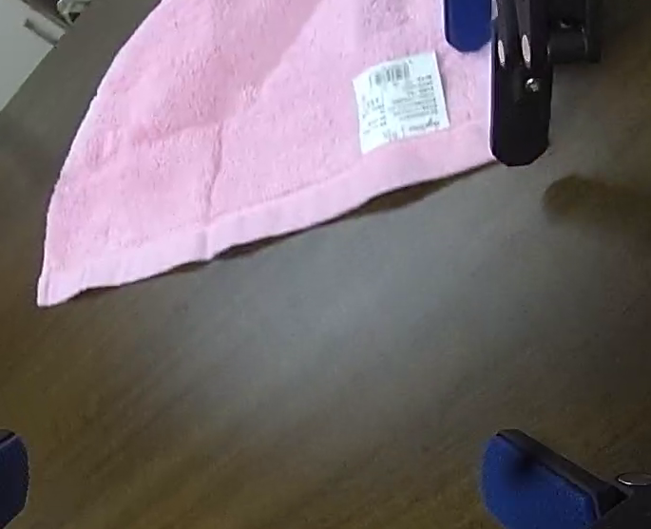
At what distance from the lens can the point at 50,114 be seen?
55.1 centimetres

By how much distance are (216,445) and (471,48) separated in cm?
17.6

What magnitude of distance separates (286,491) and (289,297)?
0.08 meters

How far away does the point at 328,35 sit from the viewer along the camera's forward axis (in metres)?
0.32

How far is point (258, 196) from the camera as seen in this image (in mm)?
303

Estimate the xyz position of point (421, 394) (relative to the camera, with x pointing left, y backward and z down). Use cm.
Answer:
(-3.0, -21.3, 3.9)

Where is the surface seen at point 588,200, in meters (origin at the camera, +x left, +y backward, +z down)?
(-0.080, -0.204, -0.019)

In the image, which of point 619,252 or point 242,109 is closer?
point 619,252

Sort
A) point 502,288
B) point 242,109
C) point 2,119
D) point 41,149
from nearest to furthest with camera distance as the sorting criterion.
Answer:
1. point 502,288
2. point 242,109
3. point 41,149
4. point 2,119

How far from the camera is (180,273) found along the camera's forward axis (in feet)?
1.07

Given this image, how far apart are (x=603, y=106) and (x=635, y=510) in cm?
16.0

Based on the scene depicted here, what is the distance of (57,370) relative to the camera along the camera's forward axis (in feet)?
1.19

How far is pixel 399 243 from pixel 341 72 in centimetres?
9.5

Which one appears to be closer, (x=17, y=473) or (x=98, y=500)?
(x=17, y=473)

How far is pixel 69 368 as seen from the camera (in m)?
0.35

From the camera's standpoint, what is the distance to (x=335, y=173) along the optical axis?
0.28 m

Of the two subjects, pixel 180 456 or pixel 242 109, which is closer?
pixel 180 456

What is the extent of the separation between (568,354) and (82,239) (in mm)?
300

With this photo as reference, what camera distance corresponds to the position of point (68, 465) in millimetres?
319

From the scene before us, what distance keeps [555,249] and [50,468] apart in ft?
0.85

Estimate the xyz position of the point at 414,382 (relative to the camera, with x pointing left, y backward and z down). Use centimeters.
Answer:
(-2.8, -21.8, 3.6)

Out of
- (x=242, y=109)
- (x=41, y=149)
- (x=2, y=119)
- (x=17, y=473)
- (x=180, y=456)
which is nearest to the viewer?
(x=17, y=473)

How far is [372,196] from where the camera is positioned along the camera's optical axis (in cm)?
26.2
